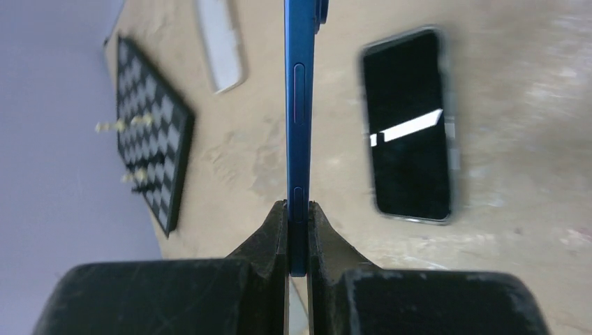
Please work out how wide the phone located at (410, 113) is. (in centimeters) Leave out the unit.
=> 7.0
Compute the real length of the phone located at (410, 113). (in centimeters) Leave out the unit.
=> 15.0
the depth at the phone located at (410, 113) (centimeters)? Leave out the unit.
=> 23.9
